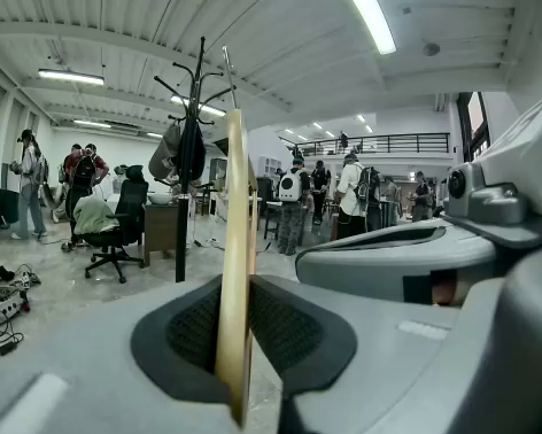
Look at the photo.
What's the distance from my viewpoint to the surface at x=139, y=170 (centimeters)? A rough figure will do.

around 157 cm

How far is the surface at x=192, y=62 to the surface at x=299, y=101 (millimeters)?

around 2315 mm

